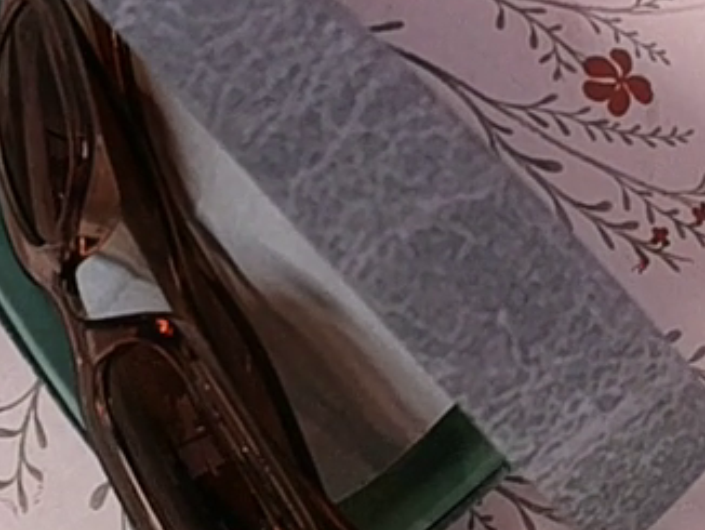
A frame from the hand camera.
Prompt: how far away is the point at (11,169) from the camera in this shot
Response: Approx. 121 mm.

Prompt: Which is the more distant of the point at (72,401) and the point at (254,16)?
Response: The point at (72,401).

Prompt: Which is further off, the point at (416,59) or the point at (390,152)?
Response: The point at (416,59).

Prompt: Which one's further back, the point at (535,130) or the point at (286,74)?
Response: The point at (535,130).

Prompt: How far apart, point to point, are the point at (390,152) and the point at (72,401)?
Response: Approx. 100 mm.

